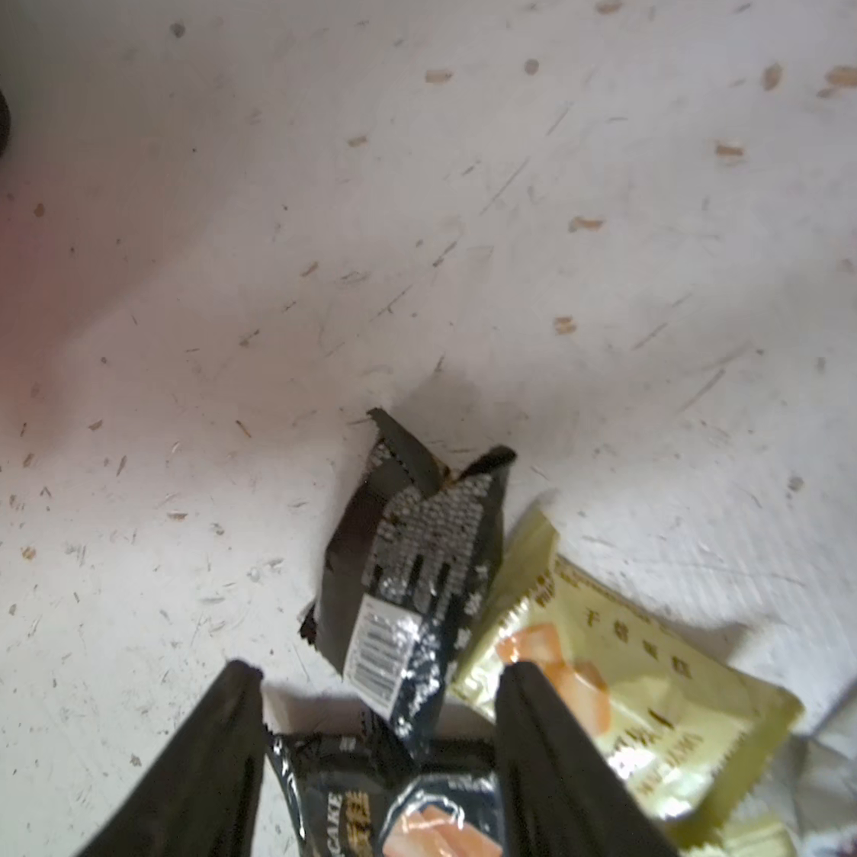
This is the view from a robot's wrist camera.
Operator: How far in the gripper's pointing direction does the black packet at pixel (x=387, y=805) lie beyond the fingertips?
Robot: Something like 2 cm.
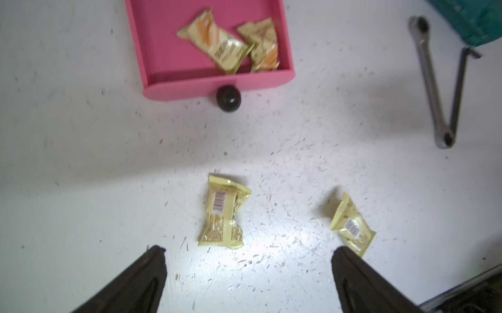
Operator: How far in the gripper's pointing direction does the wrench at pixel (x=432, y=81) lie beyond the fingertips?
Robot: Something like 28 cm.
